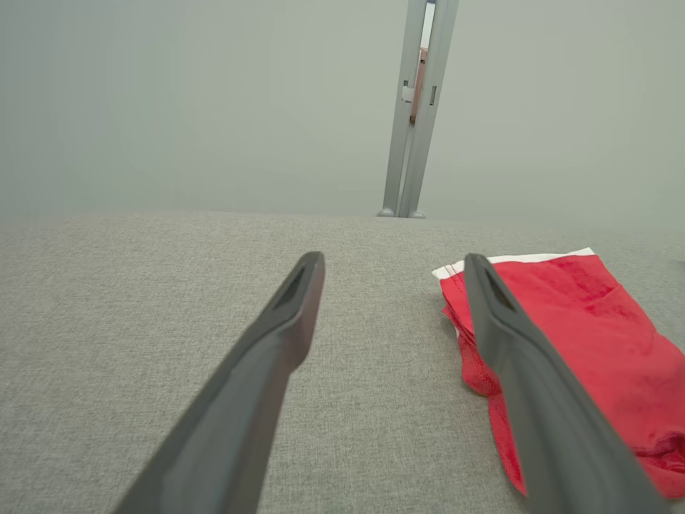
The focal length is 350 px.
Comparing how far the garment at pixel [605, 357] and the spot at pixel [32, 245] are from the camera, the nearer is the garment at pixel [605, 357].
The estimated depth of the spot at pixel [232, 281] from the camera is 0.303 m.
From the look of it, the spot at pixel [658, 175] is 0.741 m from the camera.
The garment at pixel [605, 357] and the spot at pixel [439, 426] are 0.117 m apart.
Of the spot at pixel [439, 426] and the spot at pixel [135, 92], the camera is farther from the spot at pixel [135, 92].
Of the spot at pixel [272, 346] and the spot at pixel [80, 121], the one sitting further away is the spot at pixel [80, 121].
The actual distance between the spot at pixel [135, 92] and the spot at pixel [80, 121] is close to 0.116 m.
